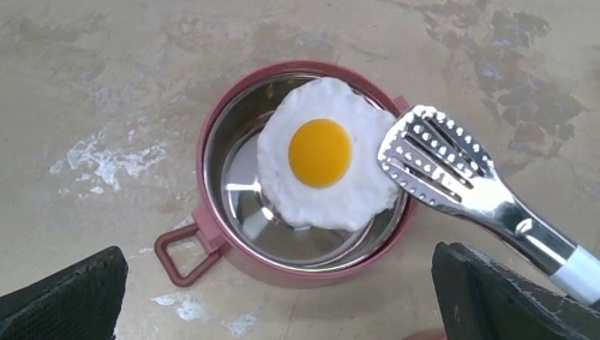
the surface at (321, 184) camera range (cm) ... 29.5
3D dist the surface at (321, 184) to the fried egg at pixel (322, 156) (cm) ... 1.6
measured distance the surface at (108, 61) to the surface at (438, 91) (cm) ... 26.6
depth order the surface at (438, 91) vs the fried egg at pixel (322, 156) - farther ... surface at (438, 91)
